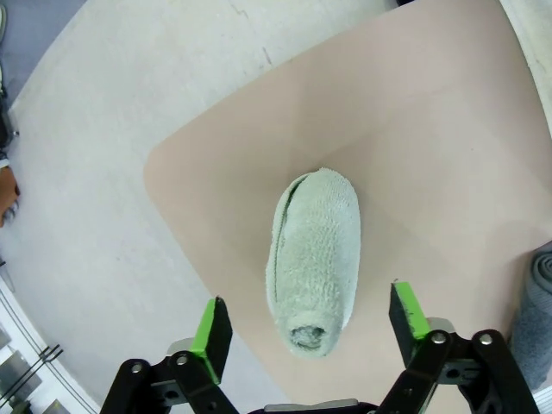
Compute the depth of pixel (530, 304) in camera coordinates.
Its depth is about 23.1 centimetres.

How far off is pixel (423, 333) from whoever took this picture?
I'd estimate 9.5 centimetres.

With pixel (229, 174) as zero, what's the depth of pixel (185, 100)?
Pixel (185, 100) is farther by 88.2 centimetres.

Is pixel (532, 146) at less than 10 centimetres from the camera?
no

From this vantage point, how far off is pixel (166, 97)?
Around 121.3 centimetres.

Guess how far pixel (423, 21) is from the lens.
Pixel (423, 21) sits about 21.7 centimetres away.

